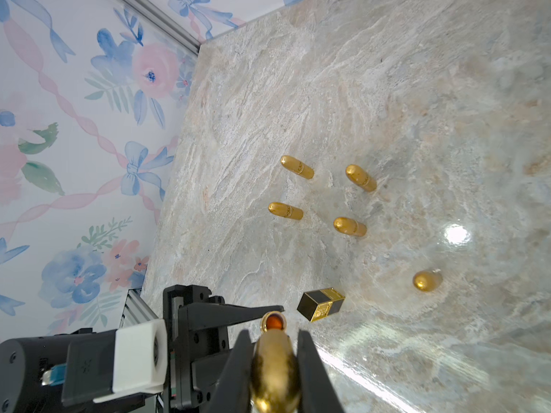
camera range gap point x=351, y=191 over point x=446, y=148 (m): 0.06
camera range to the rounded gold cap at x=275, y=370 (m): 0.07
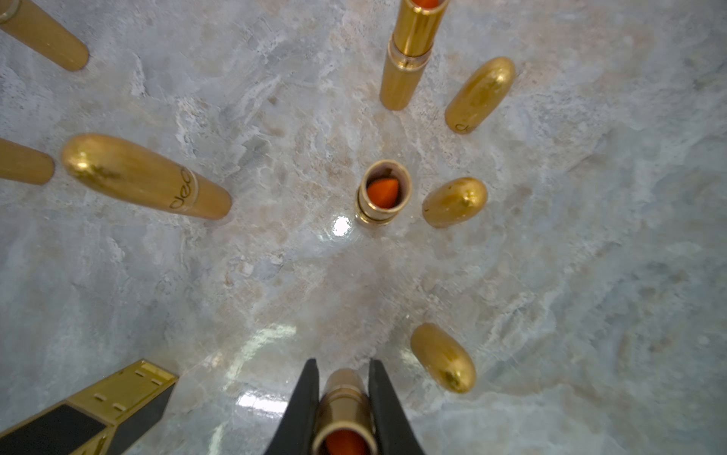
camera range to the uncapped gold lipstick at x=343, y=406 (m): 0.07
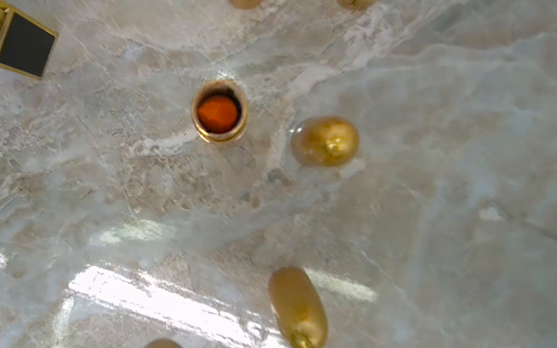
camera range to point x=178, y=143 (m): 0.16
